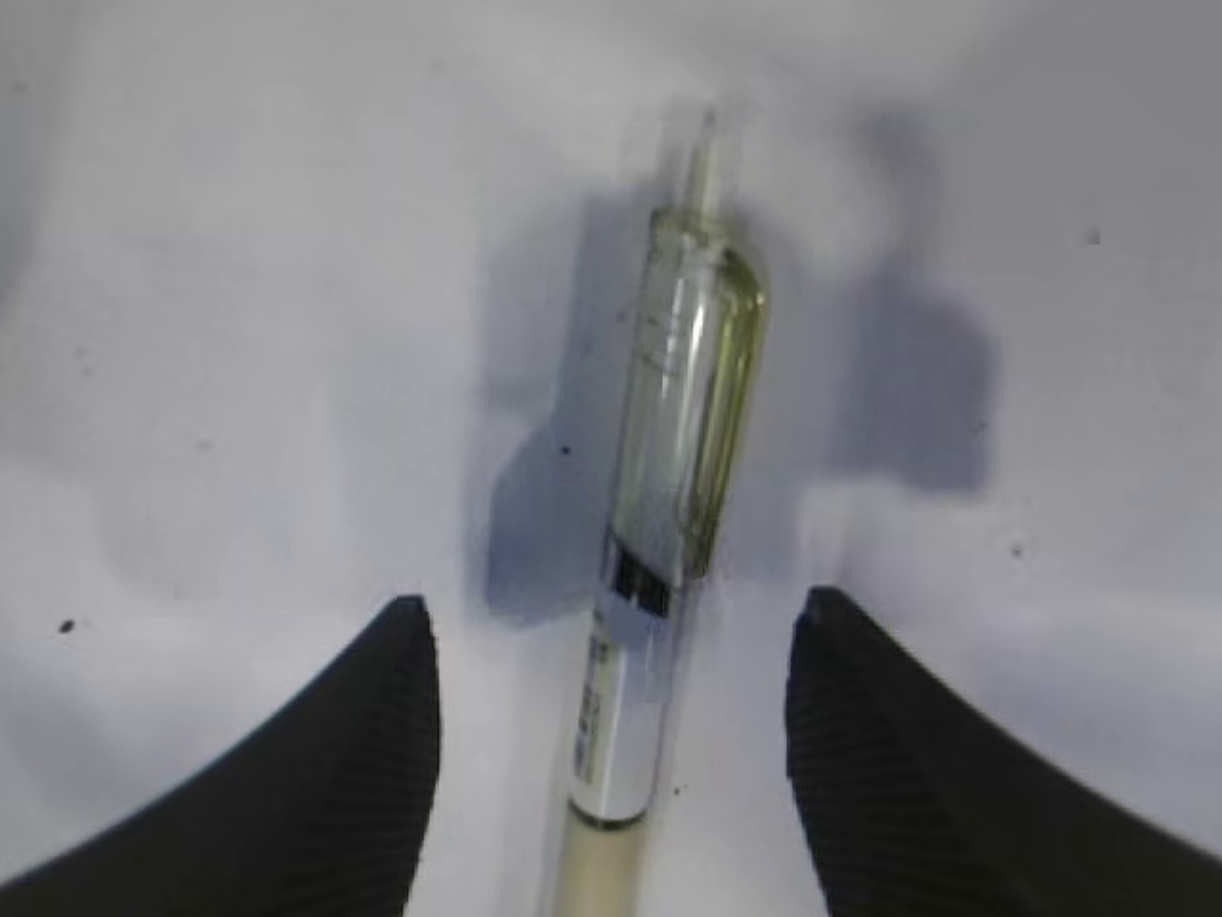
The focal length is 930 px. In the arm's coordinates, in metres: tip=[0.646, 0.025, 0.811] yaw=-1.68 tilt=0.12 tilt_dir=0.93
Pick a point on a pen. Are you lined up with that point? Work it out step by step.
Pen: at (657, 553)
Going straight down, the gripper lands at: (608, 600)
Error right in the image: about 0.006 m
Error up in the image: about 0.007 m
Image right, in the arm's axes = (cos(yaw), sin(yaw)) = (cos(-1.68), sin(-1.68)) = (-0.109, -0.994)
Image up, in the arm's axes = (-sin(yaw), cos(yaw)) = (0.994, -0.109)
Move = error right * image right + error up * image up = 0.006 * (-0.109, -0.994) + 0.007 * (0.994, -0.109) = (0.006, -0.007) m
Target = tip + move = (0.646, 0.025) + (0.006, -0.007) = (0.652, 0.018) m
Distance to move = sqrt(0.006^2 + (-0.007)^2) = 0.009 m
Lined up (within 0.02 m)? 0.009 < 0.02, so yes
